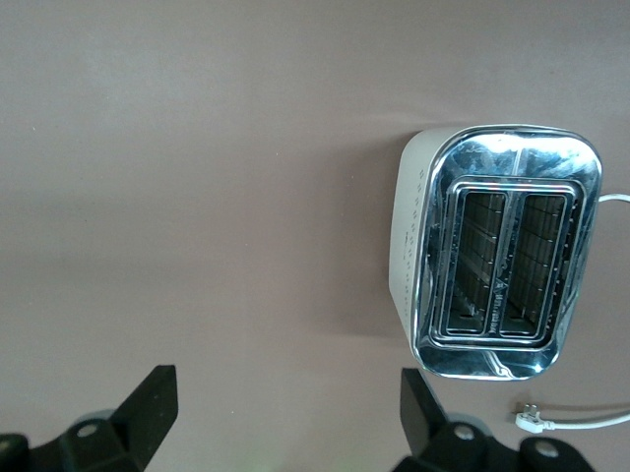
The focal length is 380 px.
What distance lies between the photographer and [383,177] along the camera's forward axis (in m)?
0.51

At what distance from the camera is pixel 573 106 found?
1.566 feet

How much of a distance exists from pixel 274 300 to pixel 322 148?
0.745 feet

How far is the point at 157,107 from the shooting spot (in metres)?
0.49

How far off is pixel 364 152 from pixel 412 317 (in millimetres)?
229

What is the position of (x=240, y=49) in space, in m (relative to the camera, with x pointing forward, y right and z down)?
(0.470, -0.096, -0.234)

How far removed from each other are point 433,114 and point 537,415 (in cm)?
48.8

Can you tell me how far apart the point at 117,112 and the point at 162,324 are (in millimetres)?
307

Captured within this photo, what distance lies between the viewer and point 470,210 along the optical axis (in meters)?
0.40

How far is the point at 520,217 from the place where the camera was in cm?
33.8

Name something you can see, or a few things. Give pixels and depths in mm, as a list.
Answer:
- toaster (502, 256): 350 mm

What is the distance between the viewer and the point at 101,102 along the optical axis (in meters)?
0.49

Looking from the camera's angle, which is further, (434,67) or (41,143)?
(41,143)

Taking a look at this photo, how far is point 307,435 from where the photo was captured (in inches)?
24.42

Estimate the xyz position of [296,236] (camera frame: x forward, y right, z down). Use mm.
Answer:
(531, -29, -2)

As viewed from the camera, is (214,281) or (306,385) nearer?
(214,281)

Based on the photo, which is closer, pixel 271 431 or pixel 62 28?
pixel 62 28

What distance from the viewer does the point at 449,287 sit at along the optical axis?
355 millimetres
